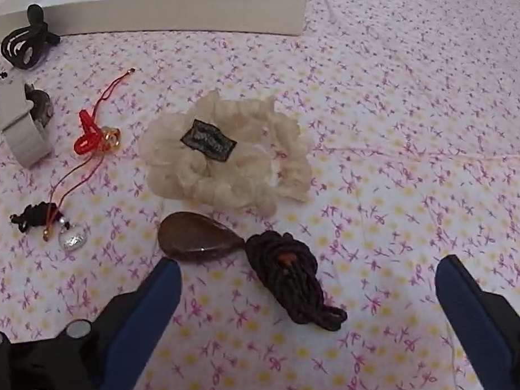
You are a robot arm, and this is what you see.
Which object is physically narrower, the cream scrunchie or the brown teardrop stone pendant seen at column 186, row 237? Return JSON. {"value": "brown teardrop stone pendant"}
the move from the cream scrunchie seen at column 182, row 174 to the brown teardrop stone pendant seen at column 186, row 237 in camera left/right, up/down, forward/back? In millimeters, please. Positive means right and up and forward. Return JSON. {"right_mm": 1, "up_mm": -28, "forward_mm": 0}
